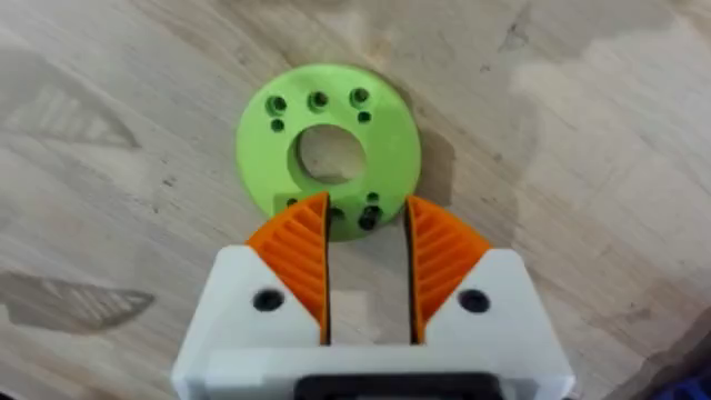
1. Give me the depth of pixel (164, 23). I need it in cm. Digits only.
19.2
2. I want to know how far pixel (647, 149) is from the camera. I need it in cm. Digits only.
19.8
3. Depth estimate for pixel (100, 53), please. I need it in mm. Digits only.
199
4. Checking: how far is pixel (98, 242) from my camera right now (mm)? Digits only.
243
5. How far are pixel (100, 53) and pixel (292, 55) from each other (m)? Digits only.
0.096
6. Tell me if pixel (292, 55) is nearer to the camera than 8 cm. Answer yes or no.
no
